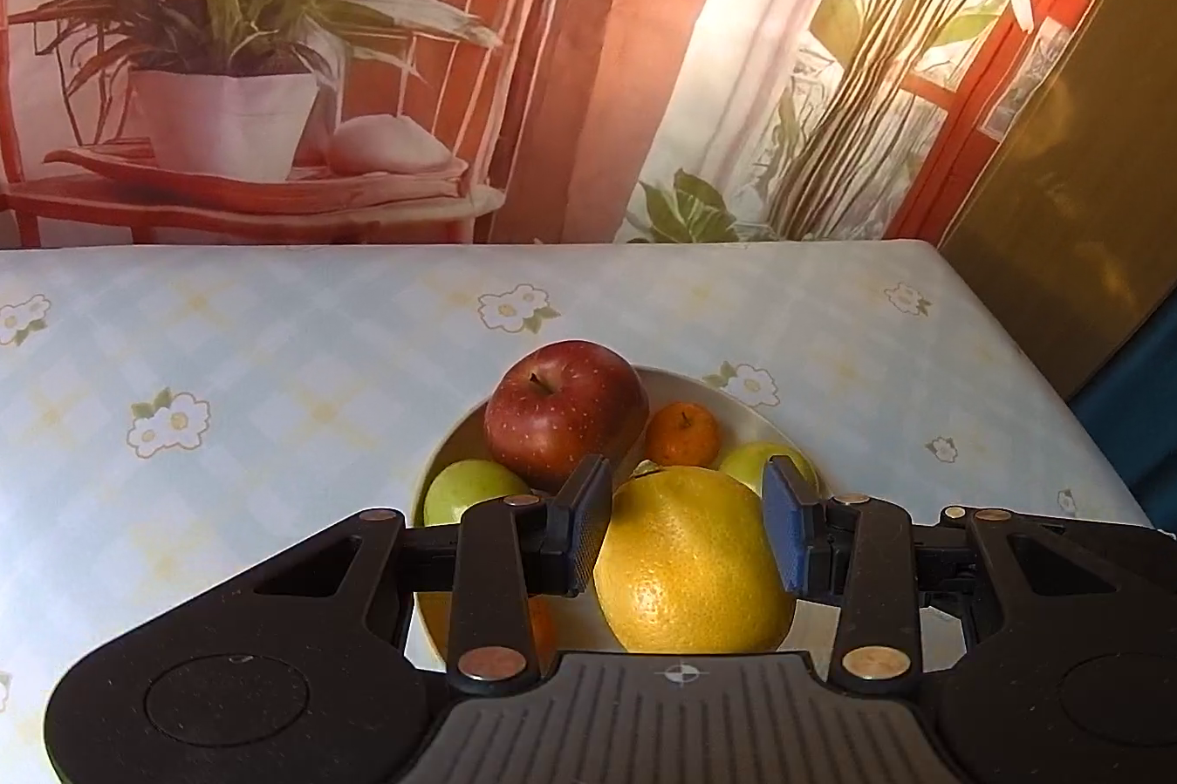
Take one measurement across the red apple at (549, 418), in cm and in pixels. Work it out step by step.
Physical size: about 6.7 cm
Edges: (488, 446), (639, 378)
Apparent size = sqrt((639 - 488)^2 + (446 - 378)^2) = 166 px
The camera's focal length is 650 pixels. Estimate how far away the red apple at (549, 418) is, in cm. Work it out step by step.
Depth = focal length * physical size / apparent size = 650 * 6.7 / 166 = 26.2 cm
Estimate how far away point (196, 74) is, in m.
0.309
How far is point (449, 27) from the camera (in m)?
0.362
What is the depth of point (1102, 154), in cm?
59.2
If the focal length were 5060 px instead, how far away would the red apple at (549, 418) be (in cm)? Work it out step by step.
Depth = focal length * physical size / apparent size = 5060 * 6.7 / 166 = 204.2 cm
